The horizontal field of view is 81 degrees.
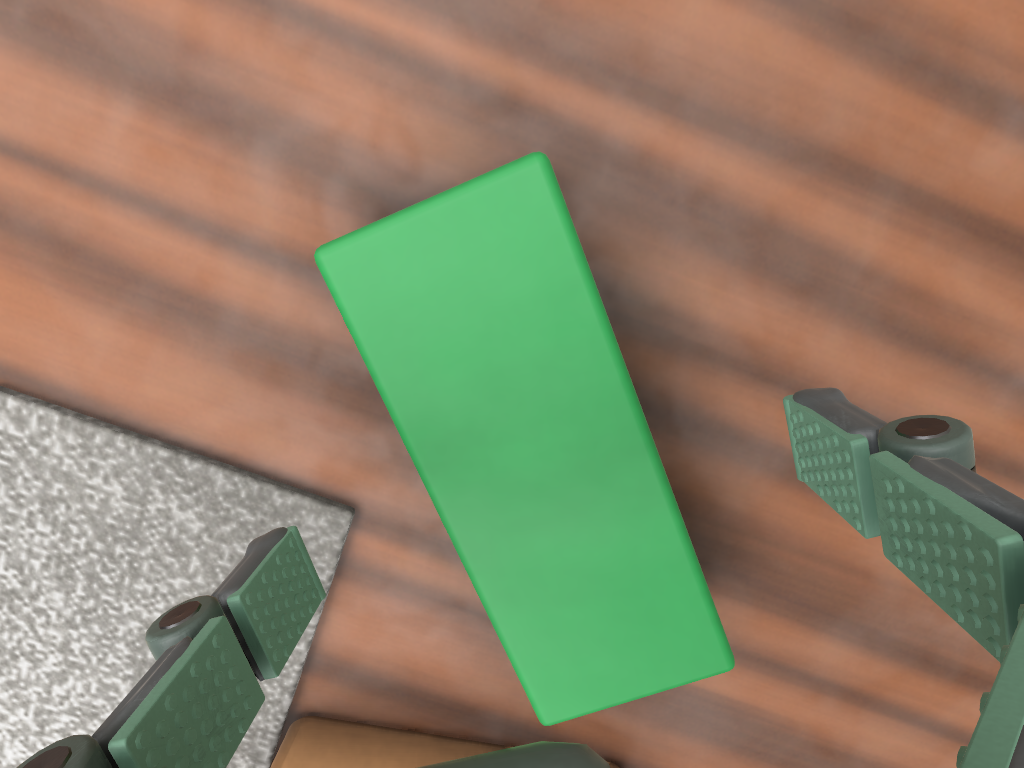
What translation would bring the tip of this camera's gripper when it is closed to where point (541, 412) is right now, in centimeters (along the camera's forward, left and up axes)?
(3.1, -0.2, 2.3)

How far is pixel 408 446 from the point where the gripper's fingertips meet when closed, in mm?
57

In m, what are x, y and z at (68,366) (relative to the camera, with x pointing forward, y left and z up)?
(0.253, 0.186, 0.007)

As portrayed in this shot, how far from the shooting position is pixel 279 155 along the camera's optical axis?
227 millimetres

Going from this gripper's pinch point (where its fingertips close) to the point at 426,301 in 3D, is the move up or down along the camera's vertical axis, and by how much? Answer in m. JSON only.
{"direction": "up", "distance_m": 0.059}

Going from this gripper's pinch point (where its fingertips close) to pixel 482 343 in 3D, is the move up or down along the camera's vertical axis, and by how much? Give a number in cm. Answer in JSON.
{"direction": "up", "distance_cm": 4.6}

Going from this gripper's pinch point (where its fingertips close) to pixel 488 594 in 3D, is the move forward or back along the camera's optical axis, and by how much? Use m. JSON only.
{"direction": "forward", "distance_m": 0.051}

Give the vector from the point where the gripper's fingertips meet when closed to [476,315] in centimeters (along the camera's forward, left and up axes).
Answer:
(2.3, 1.9, 5.5)

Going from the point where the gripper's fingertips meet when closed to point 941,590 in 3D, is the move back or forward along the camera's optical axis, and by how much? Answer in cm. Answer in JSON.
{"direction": "back", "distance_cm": 6.3}

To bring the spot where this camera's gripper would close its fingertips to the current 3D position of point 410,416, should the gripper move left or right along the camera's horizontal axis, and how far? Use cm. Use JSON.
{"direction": "left", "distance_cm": 4.2}

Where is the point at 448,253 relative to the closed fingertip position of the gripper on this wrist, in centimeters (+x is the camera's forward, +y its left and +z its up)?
(1.7, 2.8, 7.3)

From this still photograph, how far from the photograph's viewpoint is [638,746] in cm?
29.9

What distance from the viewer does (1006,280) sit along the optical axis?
0.762ft

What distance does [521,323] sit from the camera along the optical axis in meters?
0.19

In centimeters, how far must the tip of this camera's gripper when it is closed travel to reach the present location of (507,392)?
4.3

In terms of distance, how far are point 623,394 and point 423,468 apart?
72 millimetres

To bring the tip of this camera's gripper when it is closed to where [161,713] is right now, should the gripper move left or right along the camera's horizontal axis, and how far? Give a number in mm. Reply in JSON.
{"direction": "left", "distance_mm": 73}

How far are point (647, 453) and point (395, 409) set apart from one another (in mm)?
86

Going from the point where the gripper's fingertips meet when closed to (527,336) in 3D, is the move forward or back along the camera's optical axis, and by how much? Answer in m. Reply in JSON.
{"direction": "forward", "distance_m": 0.024}

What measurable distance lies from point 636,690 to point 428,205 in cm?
19.1
